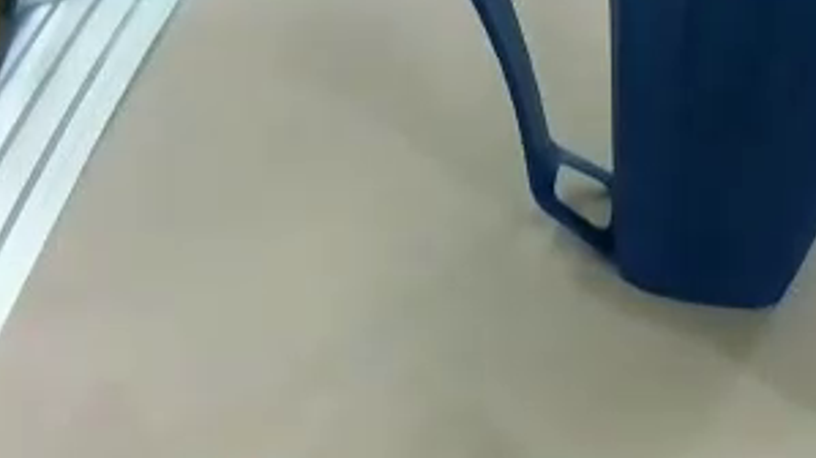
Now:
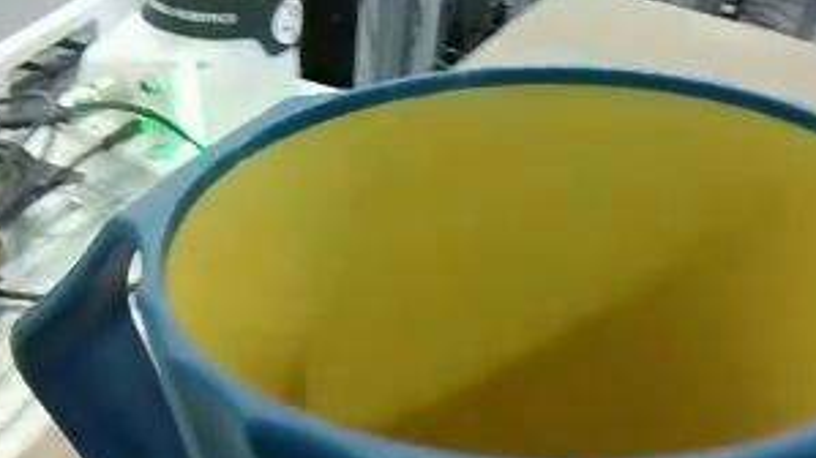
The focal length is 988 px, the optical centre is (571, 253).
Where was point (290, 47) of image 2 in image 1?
out of view
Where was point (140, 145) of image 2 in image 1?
out of view
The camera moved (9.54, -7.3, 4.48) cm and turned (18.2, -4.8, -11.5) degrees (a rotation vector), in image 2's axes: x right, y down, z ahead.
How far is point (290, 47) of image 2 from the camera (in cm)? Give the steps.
In image 1: out of view, so can't triangulate
Estimated depth ≈ 73.8 cm
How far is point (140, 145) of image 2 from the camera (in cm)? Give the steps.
In image 1: out of view, so can't triangulate
Estimated depth ≈ 71.0 cm
